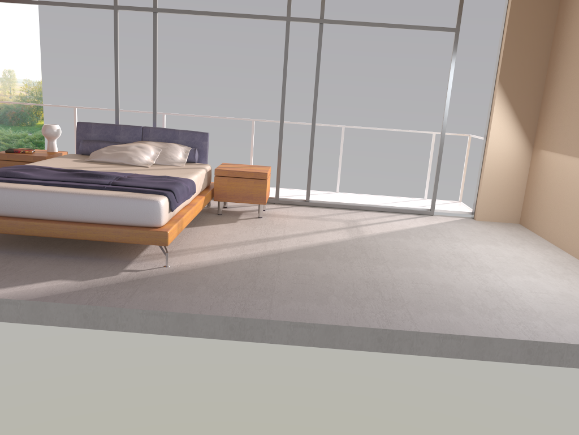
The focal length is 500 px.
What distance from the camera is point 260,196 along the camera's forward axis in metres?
5.96

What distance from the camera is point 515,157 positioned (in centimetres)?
654

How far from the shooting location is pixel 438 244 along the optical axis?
18.0 ft

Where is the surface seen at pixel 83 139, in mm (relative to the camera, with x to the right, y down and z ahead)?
(-2601, -991, 6346)

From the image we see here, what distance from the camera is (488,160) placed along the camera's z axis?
6563 mm

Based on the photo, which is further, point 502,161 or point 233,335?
point 502,161

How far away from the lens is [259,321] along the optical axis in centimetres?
337

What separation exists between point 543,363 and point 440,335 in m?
0.72

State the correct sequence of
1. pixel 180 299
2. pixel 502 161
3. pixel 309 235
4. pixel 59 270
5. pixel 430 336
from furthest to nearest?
pixel 502 161
pixel 309 235
pixel 59 270
pixel 180 299
pixel 430 336

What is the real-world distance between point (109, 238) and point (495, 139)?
194 inches

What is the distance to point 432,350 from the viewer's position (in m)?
3.37

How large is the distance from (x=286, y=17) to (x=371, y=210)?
2747 millimetres

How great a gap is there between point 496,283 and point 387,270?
0.95m

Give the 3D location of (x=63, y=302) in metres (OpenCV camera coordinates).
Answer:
(-1.54, 0.57, 3.41)

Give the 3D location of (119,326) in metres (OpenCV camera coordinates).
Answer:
(-1.16, 0.74, 3.42)

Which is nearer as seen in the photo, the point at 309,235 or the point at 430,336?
the point at 430,336

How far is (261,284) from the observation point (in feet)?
13.1

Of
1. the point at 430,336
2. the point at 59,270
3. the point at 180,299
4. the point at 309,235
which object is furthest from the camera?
the point at 309,235

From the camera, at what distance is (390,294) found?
13.0 ft

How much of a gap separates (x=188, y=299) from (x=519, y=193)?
194 inches

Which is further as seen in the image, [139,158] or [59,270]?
[139,158]

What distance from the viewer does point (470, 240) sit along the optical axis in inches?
226

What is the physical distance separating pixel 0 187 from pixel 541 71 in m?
6.16
